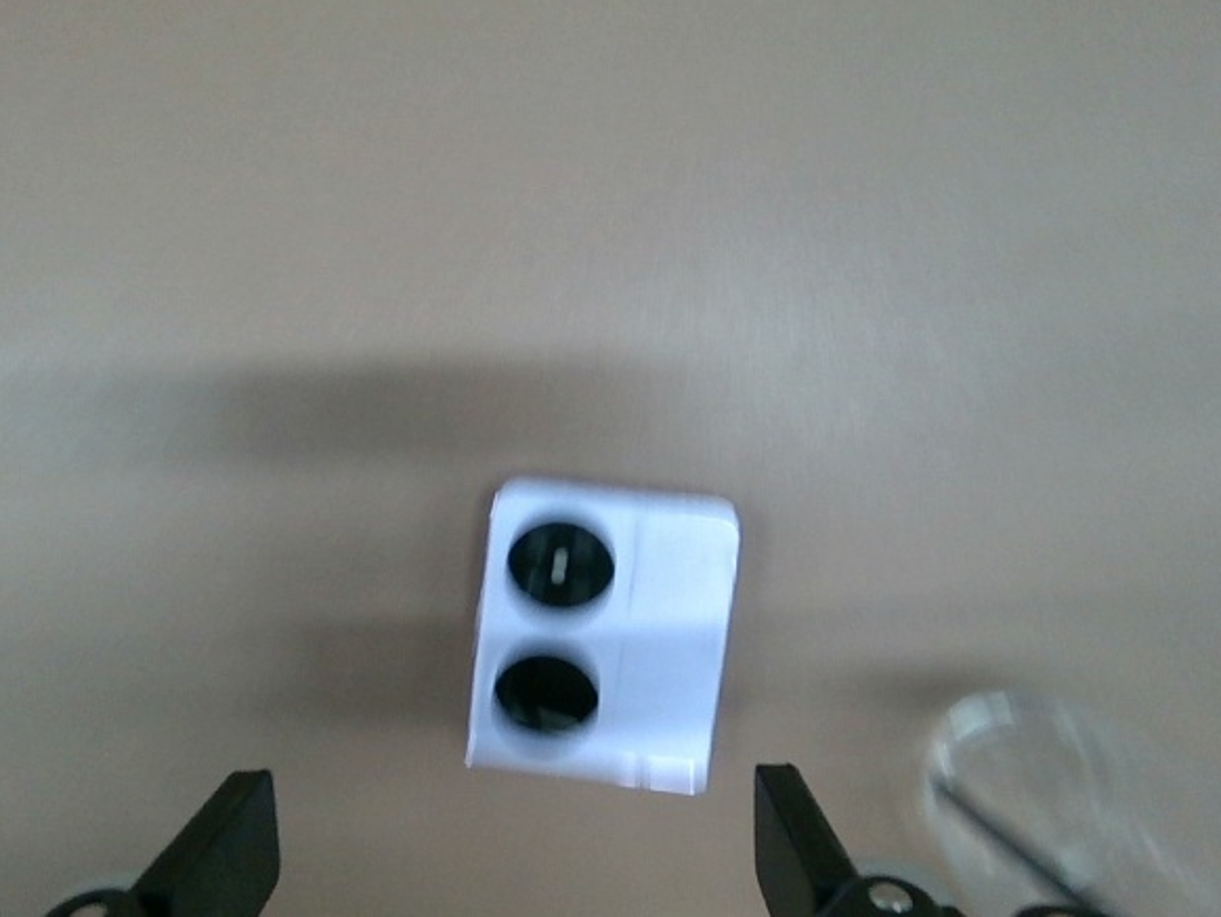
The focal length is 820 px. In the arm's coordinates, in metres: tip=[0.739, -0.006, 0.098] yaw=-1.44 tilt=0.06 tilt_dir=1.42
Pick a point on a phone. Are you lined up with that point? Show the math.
Phone: at (601, 634)
Spot straight below the gripper: (546, 652)
Error right in the picture ~ 0.017 m
Error up in the picture ~ 0.006 m
Picture right, in the arm's axes = (cos(yaw), sin(yaw)) = (cos(-1.44), sin(-1.44)) = (0.130, -0.991)
Picture up, in the arm's axes = (-sin(yaw), cos(yaw)) = (0.991, 0.130)
Move = error right * picture right + error up * picture up = 0.017 * (0.130, -0.991) + 0.006 * (0.991, 0.130) = (0.008, -0.016) m
Goal = tip + move = (0.739, -0.006) + (0.008, -0.016) = (0.747, -0.022) m
Length of the move = sqrt(0.008**2 + (-0.016)**2) = 0.018 m
Lined up (within 0.02 m)? 0.018 < 0.02, so yes
